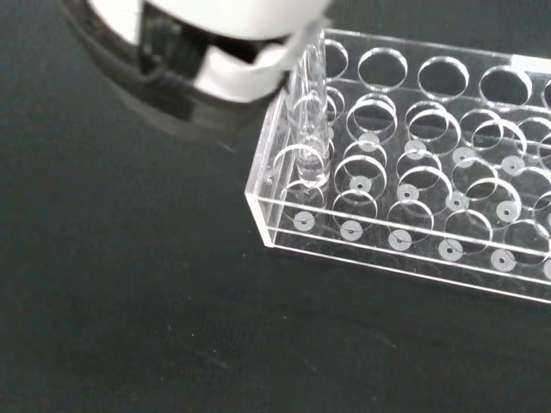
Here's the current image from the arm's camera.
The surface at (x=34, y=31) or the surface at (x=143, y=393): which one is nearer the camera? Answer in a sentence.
That's the surface at (x=143, y=393).
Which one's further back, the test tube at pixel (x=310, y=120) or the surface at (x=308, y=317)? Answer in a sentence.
It would be the surface at (x=308, y=317).
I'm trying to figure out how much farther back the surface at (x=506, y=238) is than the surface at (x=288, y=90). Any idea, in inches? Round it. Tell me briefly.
2 in more distance.
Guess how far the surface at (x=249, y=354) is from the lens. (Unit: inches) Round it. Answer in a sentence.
That's 10 in.
